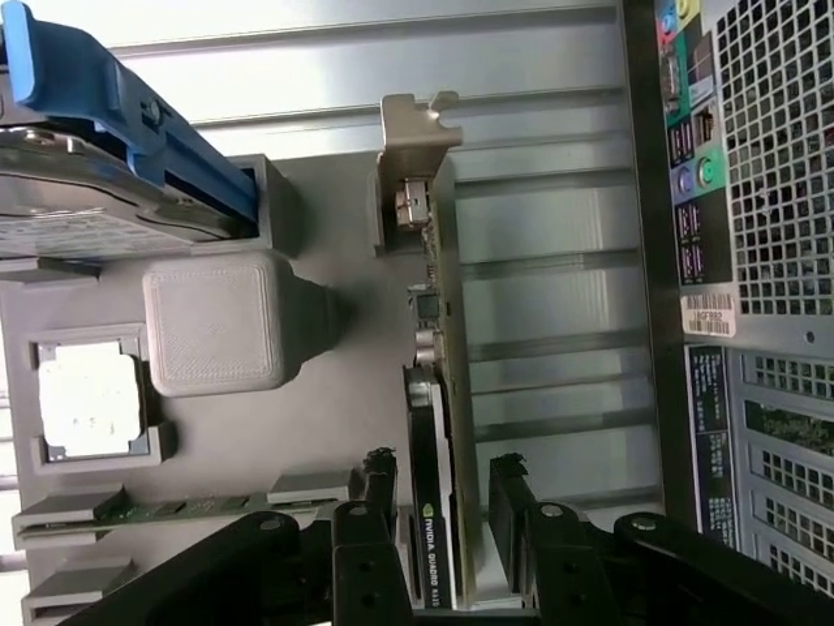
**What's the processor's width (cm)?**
Somewhere near 4.4cm.

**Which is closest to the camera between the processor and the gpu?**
The gpu is in front.

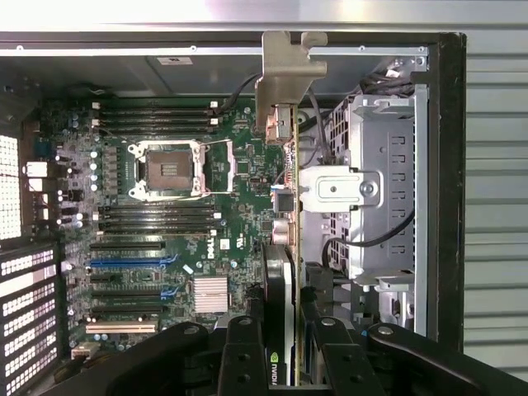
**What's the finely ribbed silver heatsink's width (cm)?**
Somewhere near 4.3cm.

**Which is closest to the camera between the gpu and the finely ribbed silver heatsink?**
The gpu is in front.

